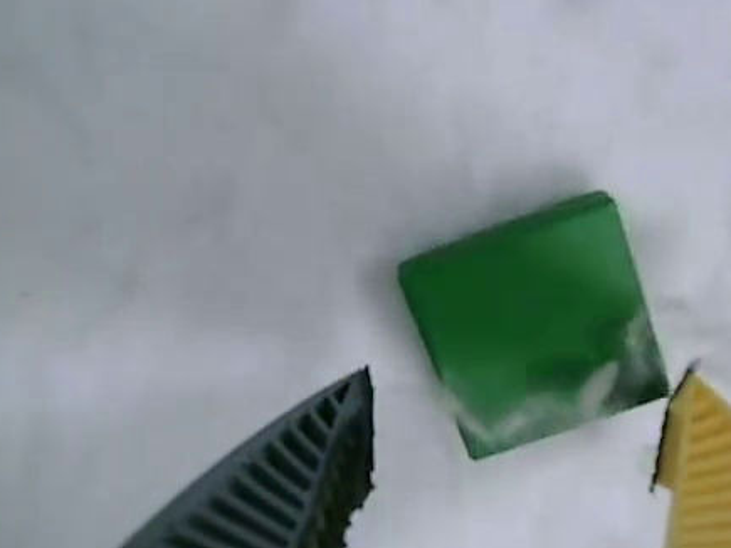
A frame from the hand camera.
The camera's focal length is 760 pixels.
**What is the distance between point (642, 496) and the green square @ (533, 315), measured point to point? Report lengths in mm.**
Going straight from point (642, 496) to the green square @ (533, 315) covers 45 millimetres.

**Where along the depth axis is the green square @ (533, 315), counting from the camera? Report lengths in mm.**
The green square @ (533, 315) is at a depth of 119 millimetres.

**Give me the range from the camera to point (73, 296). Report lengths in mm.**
In this image, the depth of point (73, 296) is roughly 130 millimetres.

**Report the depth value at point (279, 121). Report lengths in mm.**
From the lens, point (279, 121) is about 119 millimetres away.

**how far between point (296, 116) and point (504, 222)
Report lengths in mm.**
In the real scene, point (296, 116) and point (504, 222) are separated by 37 millimetres, point to point.

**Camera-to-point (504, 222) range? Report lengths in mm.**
Judging by eye, point (504, 222) is 121 millimetres from the camera.

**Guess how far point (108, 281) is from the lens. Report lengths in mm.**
From the lens, point (108, 281) is about 129 millimetres away.

